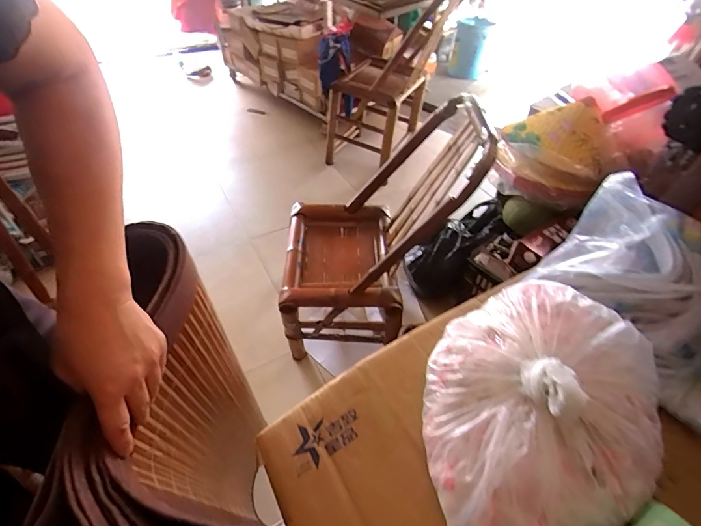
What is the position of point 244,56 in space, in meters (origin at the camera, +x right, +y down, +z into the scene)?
(-0.689, -1.341, 2.454)

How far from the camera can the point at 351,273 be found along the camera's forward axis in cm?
110.6

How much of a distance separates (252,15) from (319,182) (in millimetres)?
1114

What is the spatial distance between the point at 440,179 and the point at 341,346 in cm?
70.8

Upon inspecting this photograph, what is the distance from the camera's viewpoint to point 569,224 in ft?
3.787

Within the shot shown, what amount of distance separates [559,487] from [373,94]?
5.584 ft

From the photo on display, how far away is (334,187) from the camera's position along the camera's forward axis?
205.5 cm

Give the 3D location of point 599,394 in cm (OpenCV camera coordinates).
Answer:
(21.1, 11.1, 32.0)

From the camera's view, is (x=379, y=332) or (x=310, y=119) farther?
(x=310, y=119)

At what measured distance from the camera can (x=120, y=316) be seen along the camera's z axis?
325 millimetres

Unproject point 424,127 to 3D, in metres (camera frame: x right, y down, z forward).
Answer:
(0.204, -0.372, 1.037)

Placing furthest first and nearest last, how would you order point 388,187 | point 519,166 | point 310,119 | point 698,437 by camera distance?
point 310,119 → point 388,187 → point 519,166 → point 698,437

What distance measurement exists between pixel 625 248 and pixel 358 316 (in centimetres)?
97.6

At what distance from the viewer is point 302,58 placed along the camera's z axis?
2066 mm

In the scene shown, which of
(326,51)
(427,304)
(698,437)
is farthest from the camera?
(326,51)

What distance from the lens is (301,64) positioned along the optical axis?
2.101 metres

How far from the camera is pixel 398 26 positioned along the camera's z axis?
2107 millimetres

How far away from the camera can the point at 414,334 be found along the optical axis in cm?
45.0

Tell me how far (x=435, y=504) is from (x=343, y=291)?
2.232ft

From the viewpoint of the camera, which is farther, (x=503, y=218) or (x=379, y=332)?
(x=503, y=218)

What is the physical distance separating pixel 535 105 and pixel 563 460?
160.6cm

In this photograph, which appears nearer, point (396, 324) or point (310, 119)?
point (396, 324)

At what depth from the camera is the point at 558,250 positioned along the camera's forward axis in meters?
0.507
